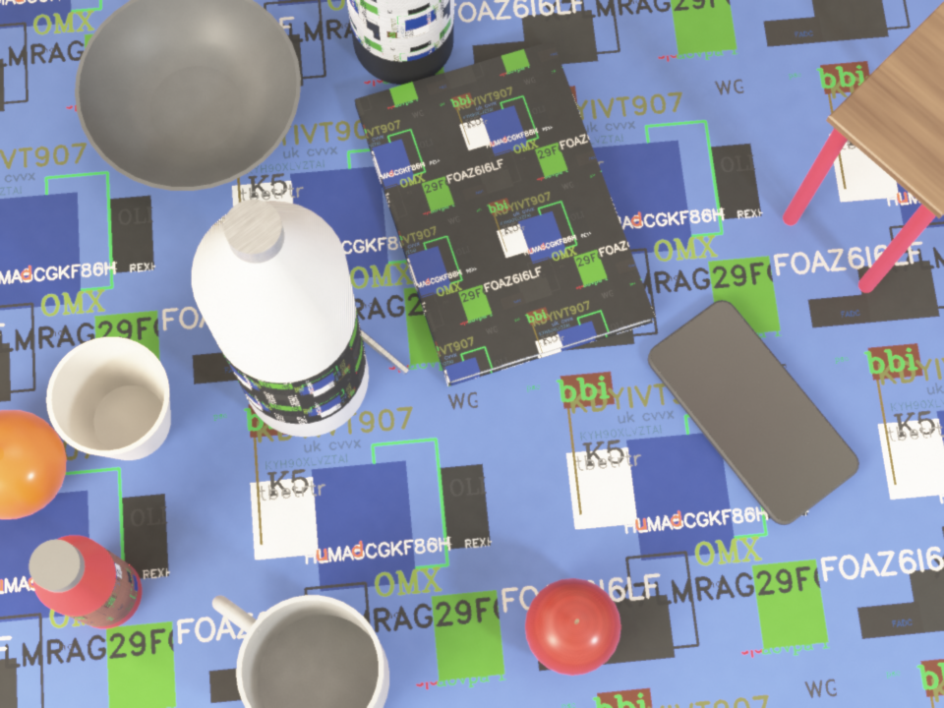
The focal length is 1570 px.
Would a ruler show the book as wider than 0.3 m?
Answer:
no
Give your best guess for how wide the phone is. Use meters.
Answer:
0.075
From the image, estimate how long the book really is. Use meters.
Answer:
0.227
